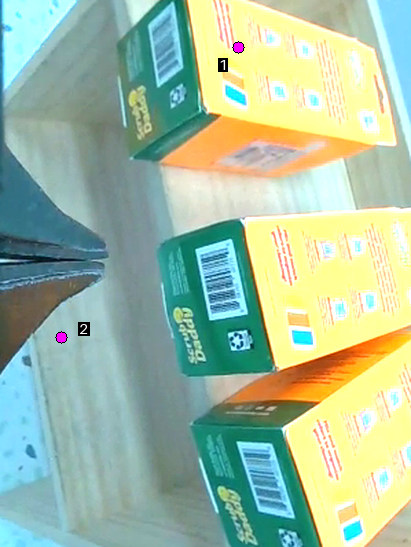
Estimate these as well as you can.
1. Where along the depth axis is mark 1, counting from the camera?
The camera is 26.9 centimeters from mark 1.
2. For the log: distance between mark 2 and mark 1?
roughly 30.7 centimeters
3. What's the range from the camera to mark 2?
47.9 centimeters or so.
